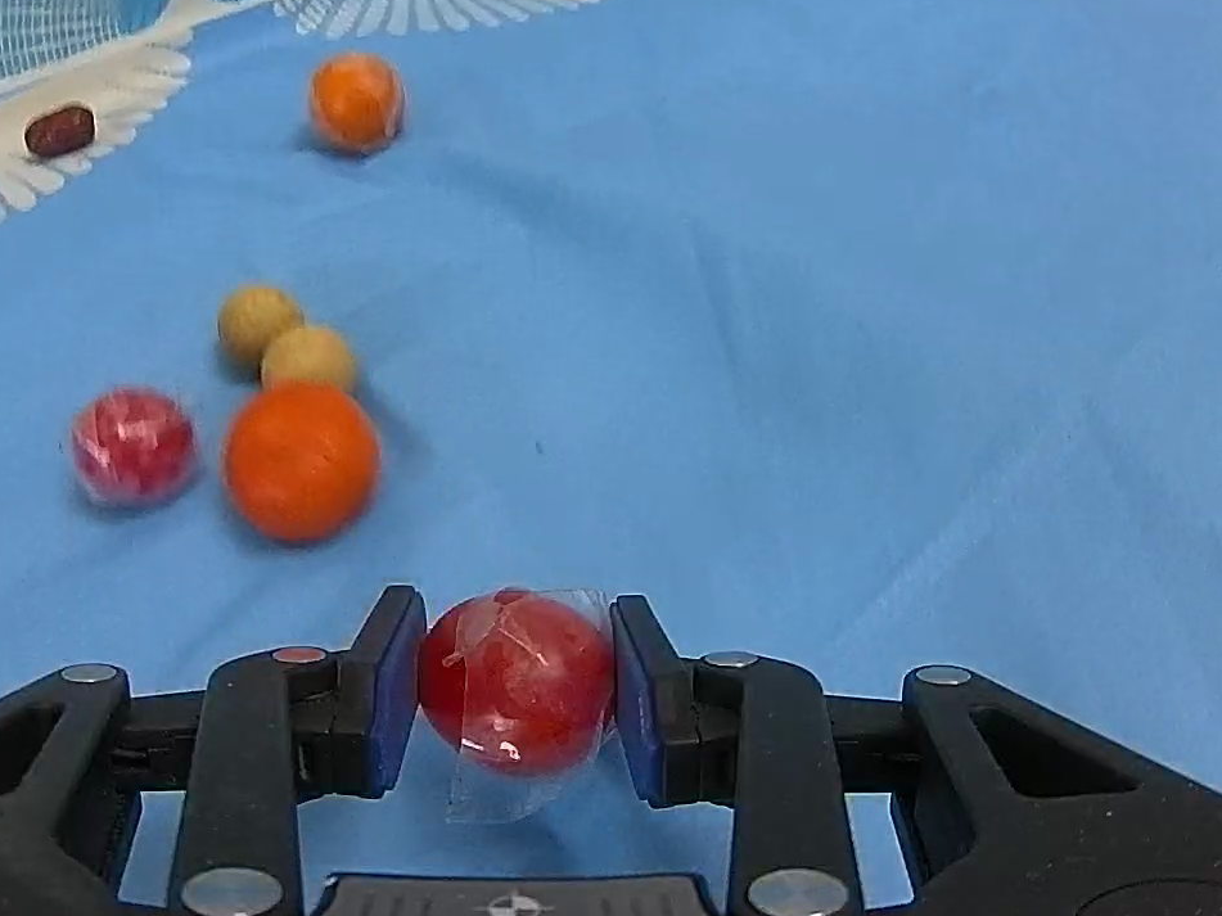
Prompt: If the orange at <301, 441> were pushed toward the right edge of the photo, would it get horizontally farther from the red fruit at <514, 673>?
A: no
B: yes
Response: A

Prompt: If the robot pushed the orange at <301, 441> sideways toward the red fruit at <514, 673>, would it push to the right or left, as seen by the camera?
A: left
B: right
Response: B

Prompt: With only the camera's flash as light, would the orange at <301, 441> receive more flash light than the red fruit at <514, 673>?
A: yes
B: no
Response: B

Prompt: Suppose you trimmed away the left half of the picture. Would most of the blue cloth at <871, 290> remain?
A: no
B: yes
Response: B

